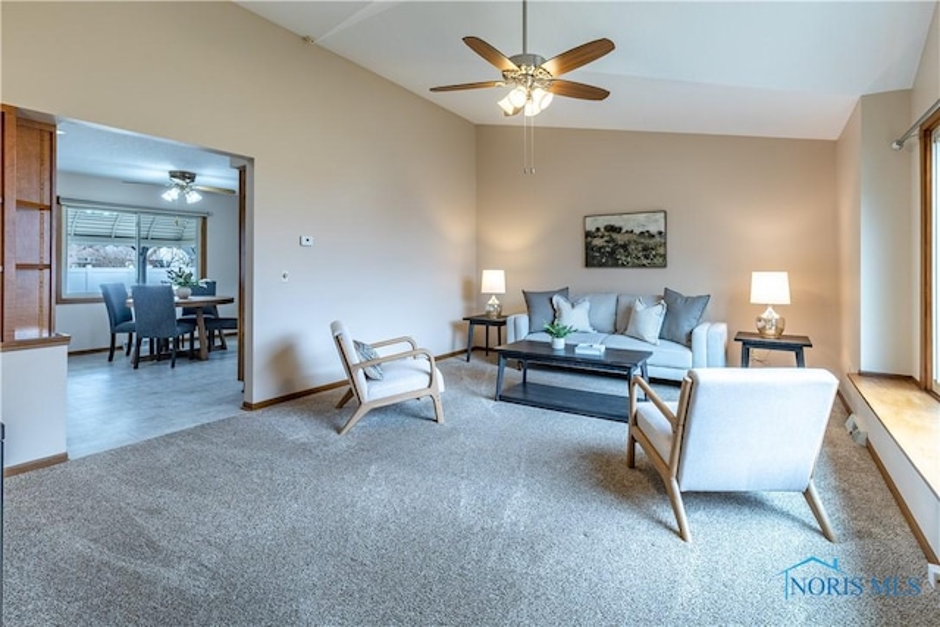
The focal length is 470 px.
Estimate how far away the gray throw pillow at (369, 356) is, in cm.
384.6
